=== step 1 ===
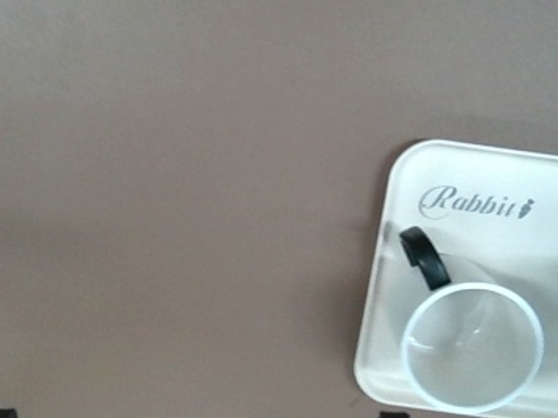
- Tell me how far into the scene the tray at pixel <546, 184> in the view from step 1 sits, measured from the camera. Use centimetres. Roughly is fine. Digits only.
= 49
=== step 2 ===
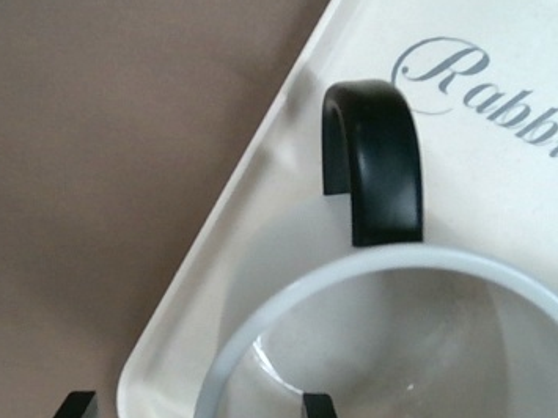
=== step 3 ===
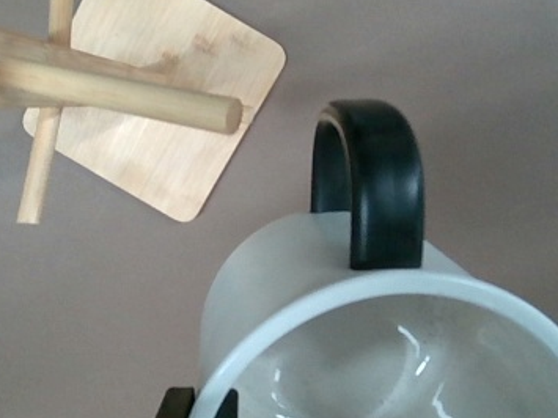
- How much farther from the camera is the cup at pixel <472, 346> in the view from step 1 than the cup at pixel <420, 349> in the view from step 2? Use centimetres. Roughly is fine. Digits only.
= 29
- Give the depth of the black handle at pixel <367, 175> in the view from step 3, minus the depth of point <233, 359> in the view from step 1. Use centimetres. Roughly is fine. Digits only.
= -39
